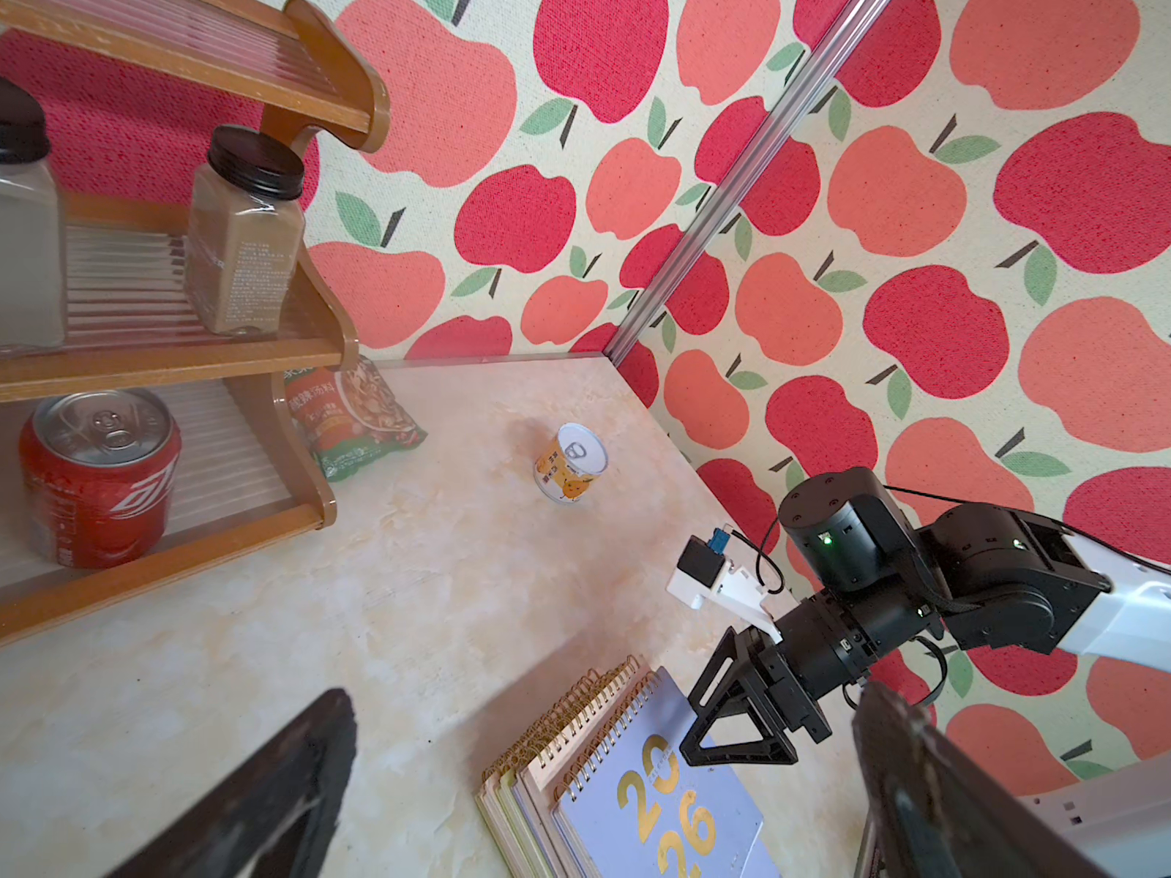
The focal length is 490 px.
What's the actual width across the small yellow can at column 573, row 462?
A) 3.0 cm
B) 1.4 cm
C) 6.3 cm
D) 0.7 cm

C

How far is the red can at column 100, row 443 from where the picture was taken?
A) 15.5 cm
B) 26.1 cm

B

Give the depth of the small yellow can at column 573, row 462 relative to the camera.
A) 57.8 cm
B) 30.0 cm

A

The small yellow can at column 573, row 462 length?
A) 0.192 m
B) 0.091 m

B

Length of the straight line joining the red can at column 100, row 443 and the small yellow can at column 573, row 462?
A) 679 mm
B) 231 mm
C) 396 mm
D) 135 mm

C

